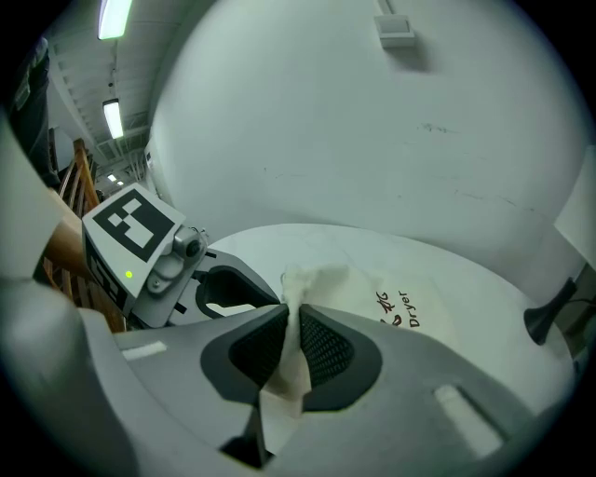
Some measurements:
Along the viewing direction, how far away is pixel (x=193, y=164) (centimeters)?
Around 93 centimeters.
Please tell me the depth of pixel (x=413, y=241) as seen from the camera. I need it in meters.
0.35 meters from the camera.
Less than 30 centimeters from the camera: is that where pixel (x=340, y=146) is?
No.
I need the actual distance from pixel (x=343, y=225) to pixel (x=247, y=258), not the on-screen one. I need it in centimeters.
Around 34 centimeters, point to point.
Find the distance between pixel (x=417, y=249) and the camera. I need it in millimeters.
321 millimeters or so.
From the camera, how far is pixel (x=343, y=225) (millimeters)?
The depth is 485 millimeters.
